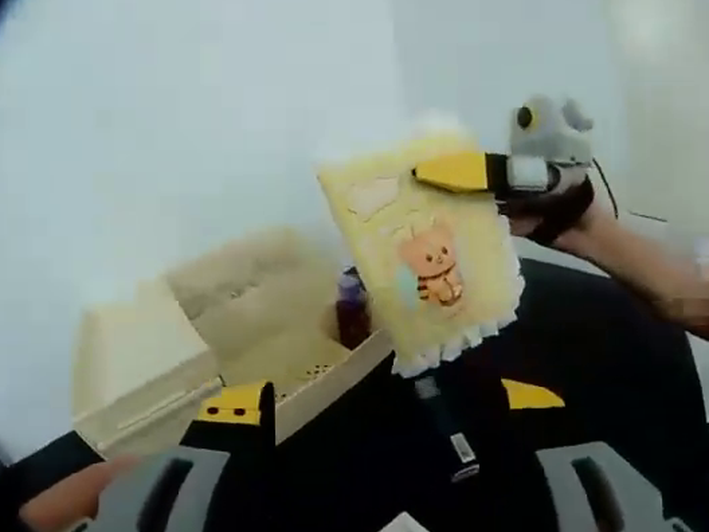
Seen from the camera, of the yellow pouch located at <433, 258> and the purple bottle located at <351, 306> the further one is the purple bottle.
Seen from the camera, the point at <241, 43> lies further off than the point at <574, 246> by about 4 inches.
The vector from the yellow pouch located at <433, 258> to the point at <320, 211> has a length of 14 inches.
The camera's distance to the point at <433, 304> comes out to 8 inches.
Ranking the point at <214, 92> and the point at <449, 93> by depth, the farther comes out as the point at <449, 93>.
The range from the camera to the point at <192, 71> is 11 inches.
